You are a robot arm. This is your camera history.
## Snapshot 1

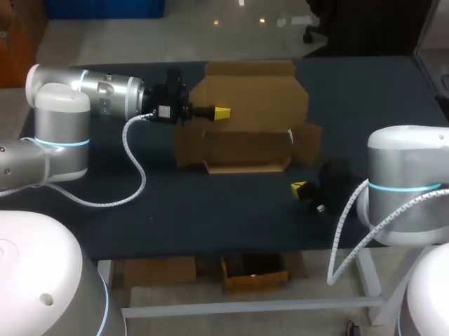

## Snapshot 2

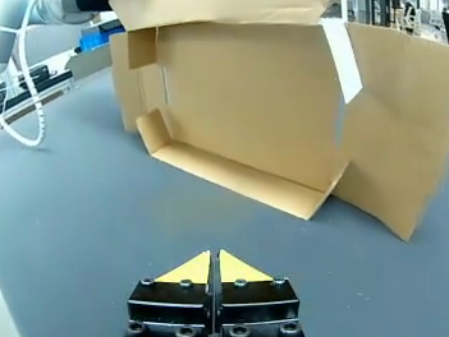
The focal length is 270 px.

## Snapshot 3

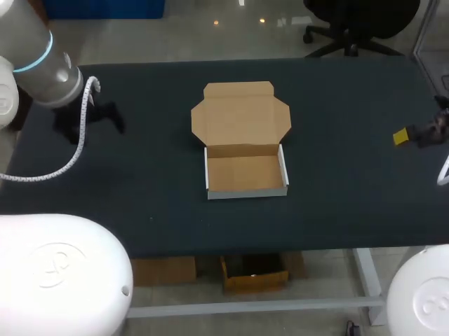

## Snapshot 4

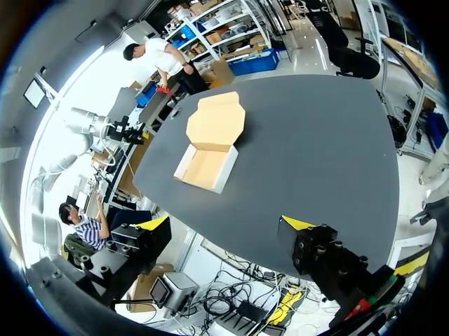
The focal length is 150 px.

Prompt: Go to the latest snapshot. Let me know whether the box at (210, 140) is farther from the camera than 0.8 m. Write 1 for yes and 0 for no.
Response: 0

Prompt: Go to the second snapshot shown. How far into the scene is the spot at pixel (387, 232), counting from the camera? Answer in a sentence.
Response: Measured from the camera, the spot at pixel (387, 232) is 0.166 m away.

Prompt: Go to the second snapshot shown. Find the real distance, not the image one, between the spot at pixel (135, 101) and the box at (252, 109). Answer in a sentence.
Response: The vector from the spot at pixel (135, 101) to the box at (252, 109) has a length of 0.166 m.

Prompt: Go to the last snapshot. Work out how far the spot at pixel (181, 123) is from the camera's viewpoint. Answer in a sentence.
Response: The spot at pixel (181, 123) has a depth from the camera of 0.766 m.

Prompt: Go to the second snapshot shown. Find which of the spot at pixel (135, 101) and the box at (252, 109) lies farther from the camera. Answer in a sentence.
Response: Between the spot at pixel (135, 101) and the box at (252, 109), the greater distance from the camera belongs to the spot at pixel (135, 101).

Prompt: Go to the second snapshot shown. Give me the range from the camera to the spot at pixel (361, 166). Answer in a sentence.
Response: From where the picture was taken, the spot at pixel (361, 166) is about 0.177 m away.

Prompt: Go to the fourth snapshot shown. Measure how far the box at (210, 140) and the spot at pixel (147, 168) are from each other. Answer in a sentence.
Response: The distance from the box at (210, 140) to the spot at pixel (147, 168) is 0.476 m.

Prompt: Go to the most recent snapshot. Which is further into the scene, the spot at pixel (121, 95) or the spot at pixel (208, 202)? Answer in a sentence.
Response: Comparing the spot at pixel (121, 95) with the spot at pixel (208, 202), the object at greater depth is the spot at pixel (121, 95).

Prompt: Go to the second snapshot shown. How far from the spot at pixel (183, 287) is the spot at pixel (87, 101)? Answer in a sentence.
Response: Measured in 3D, the distance from the spot at pixel (87, 101) to the spot at pixel (183, 287) is 0.554 m.

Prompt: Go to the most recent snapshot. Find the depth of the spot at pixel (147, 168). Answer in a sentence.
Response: The spot at pixel (147, 168) has a depth from the camera of 0.740 m.

